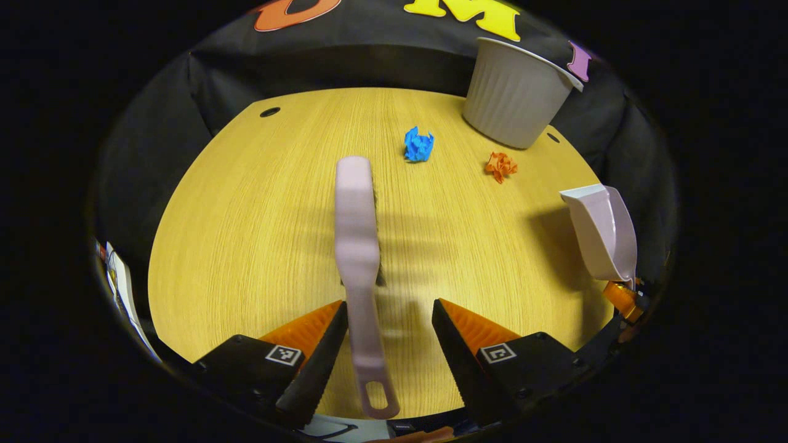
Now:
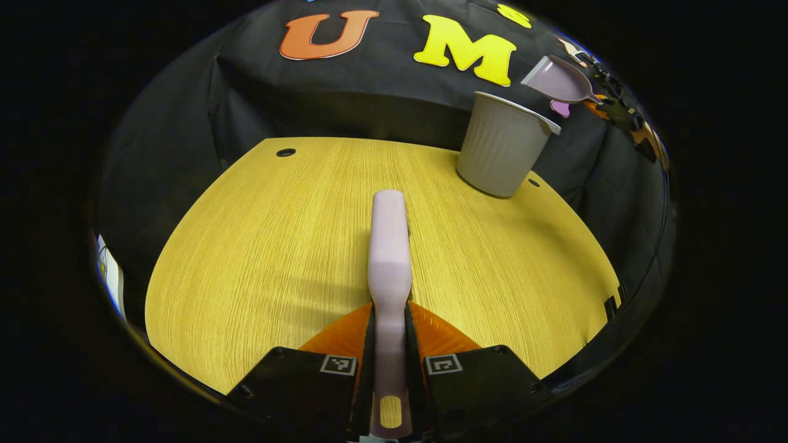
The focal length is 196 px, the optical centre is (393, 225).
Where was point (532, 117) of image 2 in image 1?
moved
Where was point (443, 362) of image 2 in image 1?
on the gripper
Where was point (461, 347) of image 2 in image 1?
on the gripper
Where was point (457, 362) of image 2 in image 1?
on the gripper
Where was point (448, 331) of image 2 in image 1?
on the gripper
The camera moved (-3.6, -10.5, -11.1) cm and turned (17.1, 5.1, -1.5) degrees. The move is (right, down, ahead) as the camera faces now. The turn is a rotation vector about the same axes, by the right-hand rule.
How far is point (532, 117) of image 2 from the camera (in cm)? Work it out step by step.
In image 1: it moved, so can't triangulate
Estimated depth ≈ 25.5 cm
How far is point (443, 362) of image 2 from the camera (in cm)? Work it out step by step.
In image 1: it moves with the camera, so can't triangulate
Estimated depth ≈ 6.5 cm
